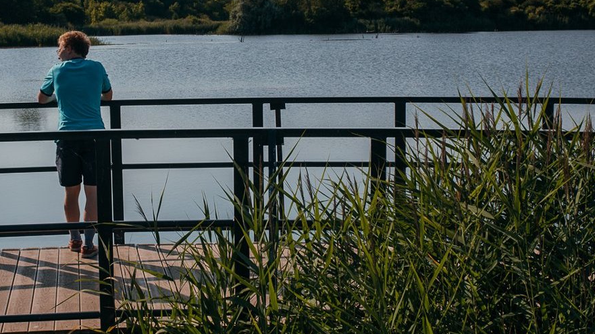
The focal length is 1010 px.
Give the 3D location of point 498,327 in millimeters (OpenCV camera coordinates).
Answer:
(697, 558, 3581)

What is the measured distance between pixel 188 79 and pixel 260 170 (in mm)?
32803

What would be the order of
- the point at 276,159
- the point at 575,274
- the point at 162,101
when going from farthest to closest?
the point at 162,101 → the point at 276,159 → the point at 575,274

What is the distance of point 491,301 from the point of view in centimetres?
357

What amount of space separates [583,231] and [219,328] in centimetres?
134

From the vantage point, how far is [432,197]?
387 centimetres

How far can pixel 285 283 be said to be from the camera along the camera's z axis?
3.64 metres

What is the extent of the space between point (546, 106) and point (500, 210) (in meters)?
0.65

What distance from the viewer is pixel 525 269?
3.46 meters

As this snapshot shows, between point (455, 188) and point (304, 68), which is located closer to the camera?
point (455, 188)

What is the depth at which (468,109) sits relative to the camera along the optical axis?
427cm

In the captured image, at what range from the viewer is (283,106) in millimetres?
7206

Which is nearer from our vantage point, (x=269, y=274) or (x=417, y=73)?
(x=269, y=274)

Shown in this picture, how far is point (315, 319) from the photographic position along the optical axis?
360 centimetres

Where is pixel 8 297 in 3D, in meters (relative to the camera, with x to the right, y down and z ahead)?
(-1.54, 0.70, 5.31)

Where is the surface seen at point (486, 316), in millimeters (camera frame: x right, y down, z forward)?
(637, 507, 3481)

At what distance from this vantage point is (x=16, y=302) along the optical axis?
5219 millimetres

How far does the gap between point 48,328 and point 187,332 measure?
56.6 inches

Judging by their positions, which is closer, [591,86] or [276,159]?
[276,159]

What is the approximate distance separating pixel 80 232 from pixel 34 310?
56.7 inches

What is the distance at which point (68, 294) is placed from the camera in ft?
17.6

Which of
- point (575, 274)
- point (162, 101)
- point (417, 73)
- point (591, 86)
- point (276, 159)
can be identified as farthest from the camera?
point (417, 73)

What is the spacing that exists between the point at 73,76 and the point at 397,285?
10.9ft
